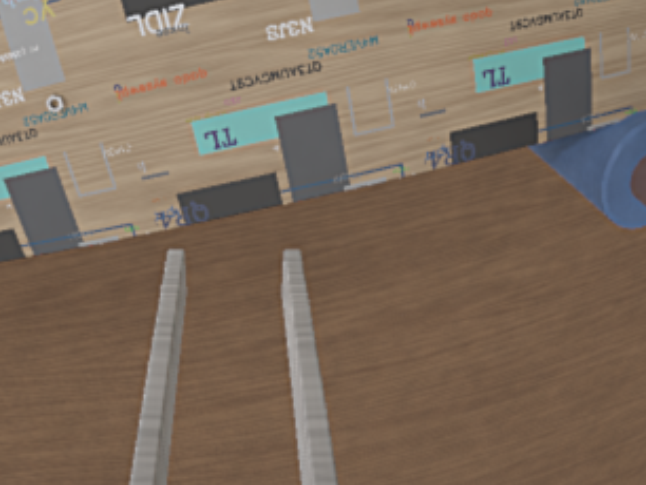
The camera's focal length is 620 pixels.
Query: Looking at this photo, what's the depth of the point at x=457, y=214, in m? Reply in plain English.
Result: By my estimate, the point at x=457, y=214 is 1.45 metres from the camera.
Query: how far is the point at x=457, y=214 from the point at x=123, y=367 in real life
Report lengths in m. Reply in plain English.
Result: As the crow flies, the point at x=123, y=367 to the point at x=457, y=214 is 0.92 metres.
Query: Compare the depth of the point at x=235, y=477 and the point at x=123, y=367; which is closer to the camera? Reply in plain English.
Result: Comparing the point at x=235, y=477 and the point at x=123, y=367, the smaller distance from the camera belongs to the point at x=123, y=367.
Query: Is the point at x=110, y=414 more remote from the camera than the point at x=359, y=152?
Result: Yes
